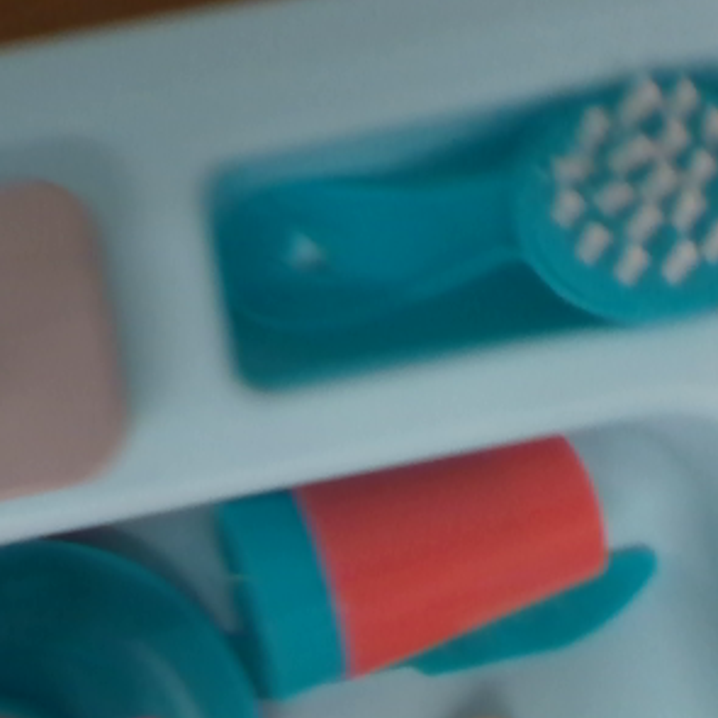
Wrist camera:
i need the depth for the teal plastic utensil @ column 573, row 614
310 mm.

